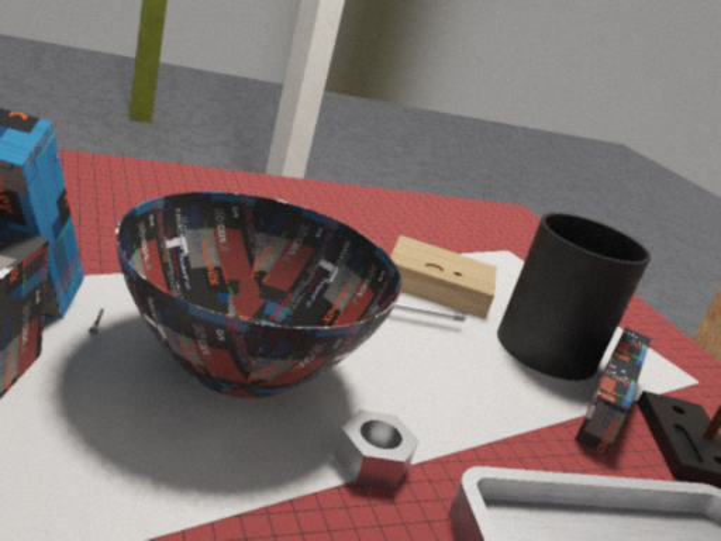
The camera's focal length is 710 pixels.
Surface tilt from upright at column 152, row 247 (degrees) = 26
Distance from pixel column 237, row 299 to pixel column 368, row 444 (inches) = 6.2
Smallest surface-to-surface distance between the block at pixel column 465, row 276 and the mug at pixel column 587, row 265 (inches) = 0.5
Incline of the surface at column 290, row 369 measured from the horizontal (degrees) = 61
